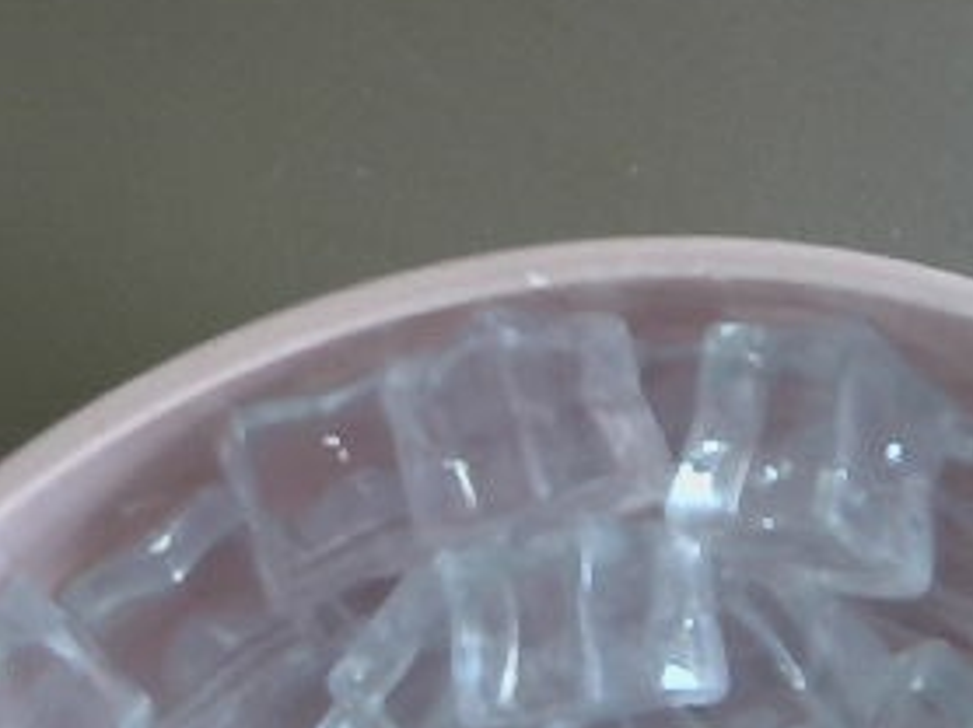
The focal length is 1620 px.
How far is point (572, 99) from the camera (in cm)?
24.6
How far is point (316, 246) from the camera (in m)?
0.24
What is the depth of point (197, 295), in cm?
23.8
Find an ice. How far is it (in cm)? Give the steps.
Position in the image: (817, 435)
Endpoints: (694, 419), (932, 474)
Span in the image = sqrt((932 - 694)**2 + (474 - 419)**2) = 244 px
Real span ~ 2.5 cm
Depth = focal length * real span / span in the image = 1620 * 2.5 / 244 = 16.6 cm
